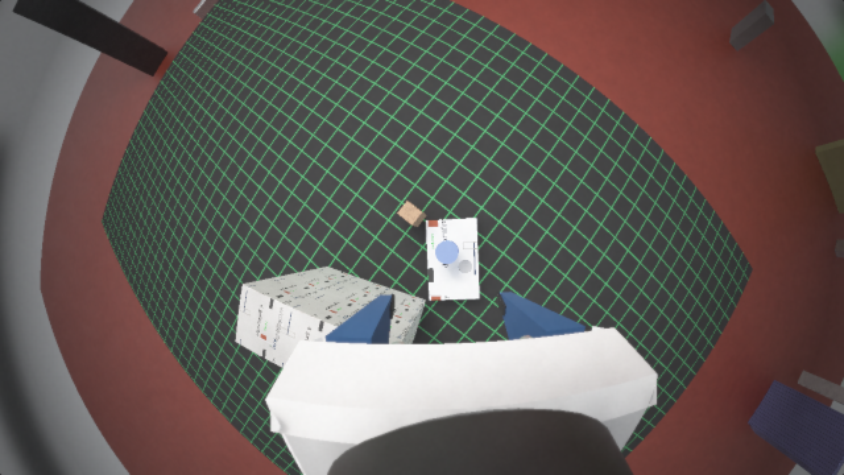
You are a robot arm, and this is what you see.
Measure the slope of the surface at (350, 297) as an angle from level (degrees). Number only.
90

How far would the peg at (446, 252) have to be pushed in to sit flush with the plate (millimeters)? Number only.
38

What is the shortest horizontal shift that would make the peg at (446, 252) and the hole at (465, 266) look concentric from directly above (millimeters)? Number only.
33

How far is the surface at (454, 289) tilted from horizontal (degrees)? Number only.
0

